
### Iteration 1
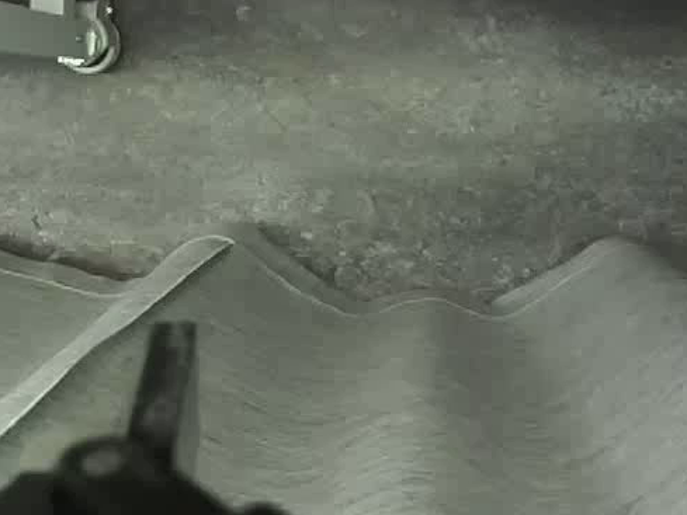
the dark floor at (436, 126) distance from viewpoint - 1.50 m.
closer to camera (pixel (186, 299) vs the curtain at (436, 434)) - The curtain at (436, 434).
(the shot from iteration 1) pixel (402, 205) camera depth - 1.53 m.
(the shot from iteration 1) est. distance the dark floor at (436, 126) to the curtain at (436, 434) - 0.80 m.

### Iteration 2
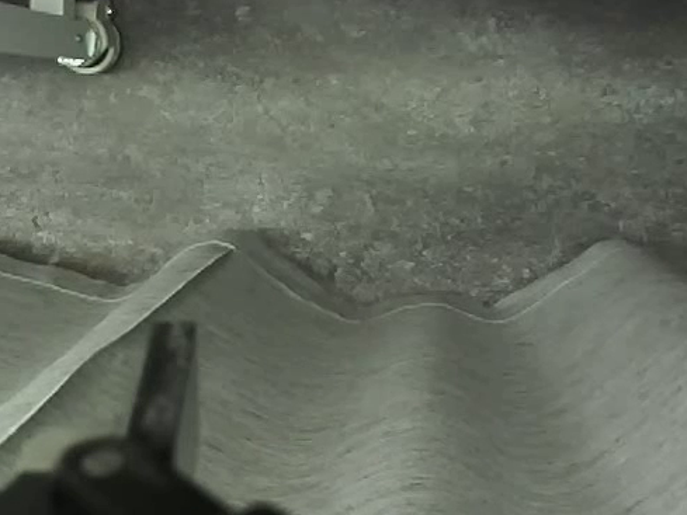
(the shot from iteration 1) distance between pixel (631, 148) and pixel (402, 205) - 0.33 m.

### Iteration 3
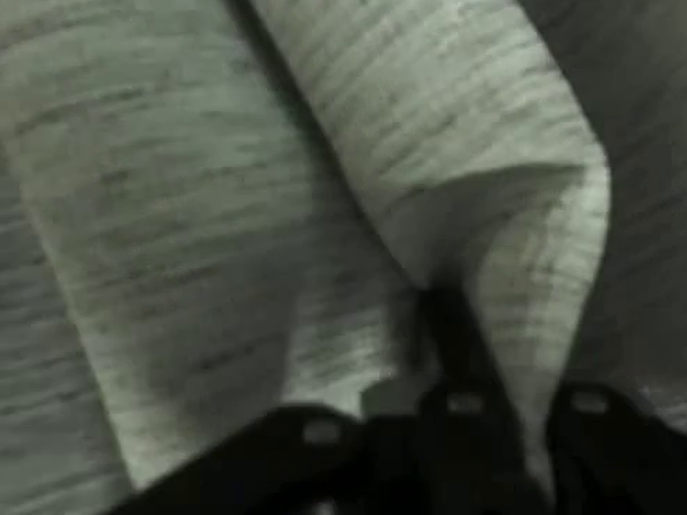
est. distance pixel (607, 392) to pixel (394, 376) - 0.04 m.
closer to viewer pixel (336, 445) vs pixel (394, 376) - Pixel (336, 445).
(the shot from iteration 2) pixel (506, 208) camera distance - 1.51 m.
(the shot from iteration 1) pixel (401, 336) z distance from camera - 1.12 m.
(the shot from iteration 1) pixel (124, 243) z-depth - 1.59 m.
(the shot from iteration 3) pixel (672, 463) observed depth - 0.11 m.
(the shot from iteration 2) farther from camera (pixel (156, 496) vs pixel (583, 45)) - Pixel (583, 45).
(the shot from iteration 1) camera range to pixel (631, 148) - 1.48 m.
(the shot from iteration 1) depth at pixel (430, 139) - 1.51 m.
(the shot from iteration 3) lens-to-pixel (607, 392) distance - 0.13 m.
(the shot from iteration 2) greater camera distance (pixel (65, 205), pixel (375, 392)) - Pixel (65, 205).
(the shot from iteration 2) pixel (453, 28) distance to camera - 1.48 m.
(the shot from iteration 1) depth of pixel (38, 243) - 1.61 m.
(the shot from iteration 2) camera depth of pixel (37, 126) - 1.58 m.
